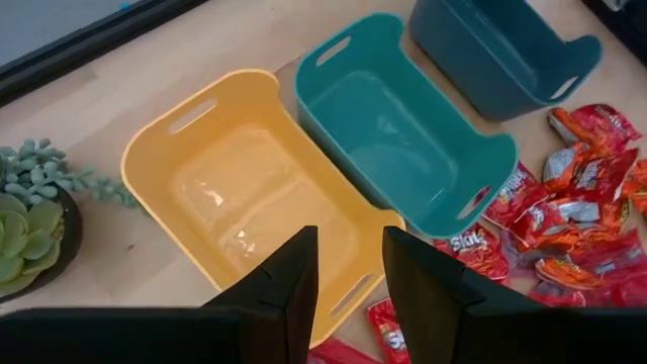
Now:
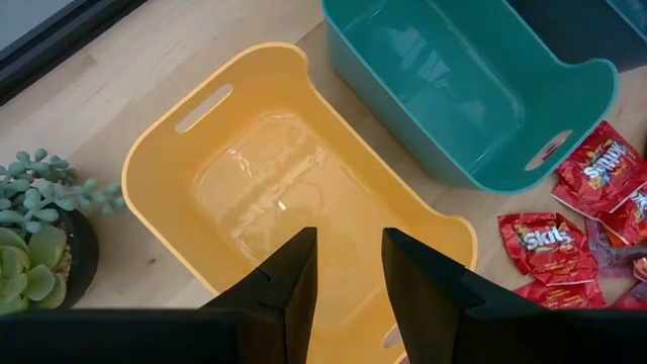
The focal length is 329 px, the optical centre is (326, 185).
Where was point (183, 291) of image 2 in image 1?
[157, 276]
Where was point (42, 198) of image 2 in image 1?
[46, 177]
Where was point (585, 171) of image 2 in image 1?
hidden
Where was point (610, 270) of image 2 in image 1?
[518, 270]
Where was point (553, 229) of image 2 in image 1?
[472, 233]
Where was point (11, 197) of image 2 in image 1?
[19, 174]
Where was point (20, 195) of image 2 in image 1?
[25, 173]
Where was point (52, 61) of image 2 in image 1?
[58, 71]
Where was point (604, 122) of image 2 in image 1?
hidden
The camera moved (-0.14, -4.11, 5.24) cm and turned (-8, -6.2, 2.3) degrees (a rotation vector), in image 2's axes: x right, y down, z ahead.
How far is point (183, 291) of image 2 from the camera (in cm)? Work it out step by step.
Match in image 1: (157, 276)
Lens distortion: small
Without the rotation = (157, 276) rotated by (8, 6.2, -2.3) degrees = (206, 231)
Disparity in y = 231 - 291 = -60 px
Pixels from centre = 231 - 185 = 46 px
Depth = (focal length × move down - pixels from centre × move ahead) / disparity = (329 × (-4.11) - 46 × 5.24) / (-60) = (-1352.19 - 241.04) / (-60) = -1593.23 / (-60) = 26.6 cm
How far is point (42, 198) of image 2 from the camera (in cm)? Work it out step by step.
Match in image 1: (46, 177)
Lens distortion: small
Without the rotation = (46, 177) rotated by (8, 6.2, -2.3) degrees = (99, 143)
Disparity in x = 99 - 42 = 57 px
Pixels from centre = 99 - 326 = -227 px
Depth = (focal length × move right - pixels from centre × move ahead) / disparity = (329 × (-0.14) - (-227) × 5.24) / 57 = (-46.06 - (-1189.48)) / 57 = 1143.42 / 57 = 20.1 cm
